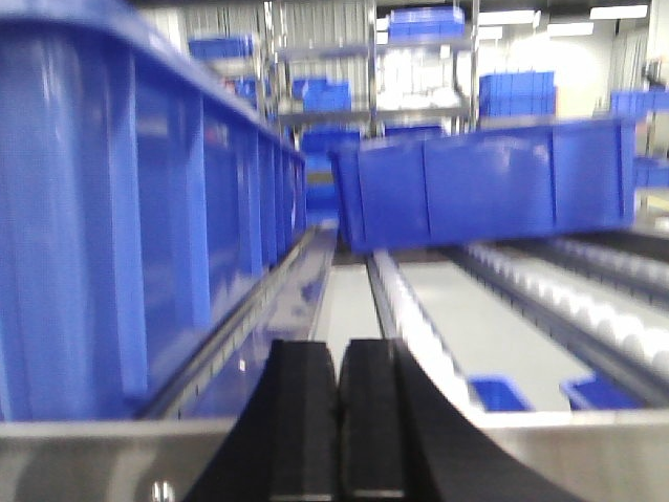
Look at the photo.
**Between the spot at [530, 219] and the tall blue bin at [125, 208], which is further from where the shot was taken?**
The spot at [530, 219].

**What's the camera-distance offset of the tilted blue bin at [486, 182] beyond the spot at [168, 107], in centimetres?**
51.5 centimeters.

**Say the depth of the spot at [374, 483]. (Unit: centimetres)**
7.4 centimeters.

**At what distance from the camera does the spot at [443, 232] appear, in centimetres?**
79.8 centimeters.

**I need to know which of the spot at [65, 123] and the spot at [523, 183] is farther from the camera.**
The spot at [523, 183].

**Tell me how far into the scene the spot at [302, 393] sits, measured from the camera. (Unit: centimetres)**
9.3 centimeters.

